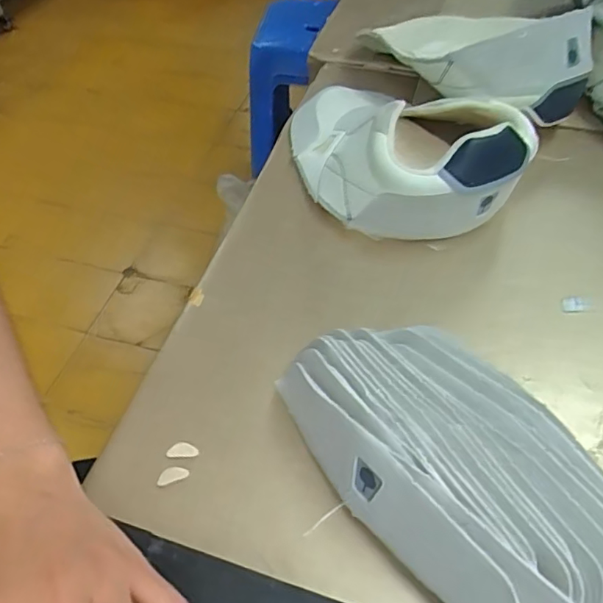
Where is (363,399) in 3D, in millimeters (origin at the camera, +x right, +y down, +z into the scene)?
(33, 53, 294)

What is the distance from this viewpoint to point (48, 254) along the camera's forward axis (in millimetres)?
1545

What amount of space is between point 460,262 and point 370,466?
8.07 inches

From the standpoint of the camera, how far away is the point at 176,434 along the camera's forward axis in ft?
1.118

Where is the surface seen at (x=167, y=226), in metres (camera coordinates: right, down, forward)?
(-0.379, -0.211, 1.543)

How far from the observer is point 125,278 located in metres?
1.394

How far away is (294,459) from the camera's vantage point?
324 mm

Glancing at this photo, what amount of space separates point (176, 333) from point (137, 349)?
3.005ft

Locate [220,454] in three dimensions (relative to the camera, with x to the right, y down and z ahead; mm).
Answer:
(-49, 93, 330)

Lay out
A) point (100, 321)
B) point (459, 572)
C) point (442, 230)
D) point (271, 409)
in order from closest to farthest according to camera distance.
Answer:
point (459, 572) < point (271, 409) < point (442, 230) < point (100, 321)

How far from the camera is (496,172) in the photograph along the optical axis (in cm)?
39.7

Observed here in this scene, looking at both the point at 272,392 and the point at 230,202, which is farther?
the point at 230,202

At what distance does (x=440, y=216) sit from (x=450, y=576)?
25.0 centimetres

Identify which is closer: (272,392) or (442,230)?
(272,392)

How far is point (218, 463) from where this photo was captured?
1.066 ft

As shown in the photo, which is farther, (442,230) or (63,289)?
(63,289)

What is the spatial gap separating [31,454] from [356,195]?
28.1 centimetres

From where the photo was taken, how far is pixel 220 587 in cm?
26.3

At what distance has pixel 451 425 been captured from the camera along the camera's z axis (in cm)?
27.8

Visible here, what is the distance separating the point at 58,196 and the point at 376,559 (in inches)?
65.28

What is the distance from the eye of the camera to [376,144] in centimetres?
40.5

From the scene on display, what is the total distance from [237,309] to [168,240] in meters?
1.153

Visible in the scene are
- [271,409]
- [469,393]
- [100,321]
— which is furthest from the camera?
[100,321]
